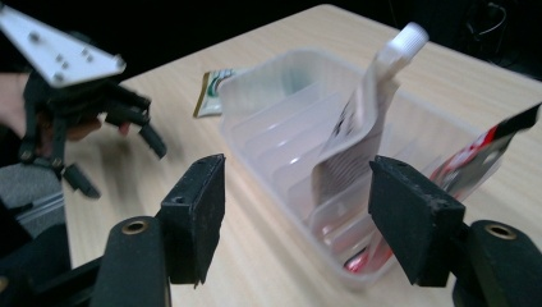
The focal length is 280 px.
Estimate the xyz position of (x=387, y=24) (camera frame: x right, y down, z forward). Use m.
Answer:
(0.581, -0.636, 1.368)

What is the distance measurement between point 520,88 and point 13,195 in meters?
1.719

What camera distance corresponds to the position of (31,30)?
0.222 meters

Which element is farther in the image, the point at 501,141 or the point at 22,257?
the point at 22,257

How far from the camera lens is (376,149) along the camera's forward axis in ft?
0.739

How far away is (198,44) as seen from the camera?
108.0 centimetres

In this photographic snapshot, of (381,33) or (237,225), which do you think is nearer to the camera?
(237,225)

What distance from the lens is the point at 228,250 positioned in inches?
10.46

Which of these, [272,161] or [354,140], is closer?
[354,140]

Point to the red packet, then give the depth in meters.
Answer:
(474, 159), 0.164 meters

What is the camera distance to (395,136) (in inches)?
10.73

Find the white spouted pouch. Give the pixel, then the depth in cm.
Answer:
[358,128], 15.7 cm

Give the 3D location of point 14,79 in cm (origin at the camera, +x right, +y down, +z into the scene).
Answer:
(-24.2, -7.0, 26.1)

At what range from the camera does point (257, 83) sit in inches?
12.63

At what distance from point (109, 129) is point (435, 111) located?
16.55 inches

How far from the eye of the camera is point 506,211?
0.261m

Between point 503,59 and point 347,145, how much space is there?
5.761ft

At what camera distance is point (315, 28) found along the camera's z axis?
1.848 ft

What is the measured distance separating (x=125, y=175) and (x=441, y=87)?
44.5 cm
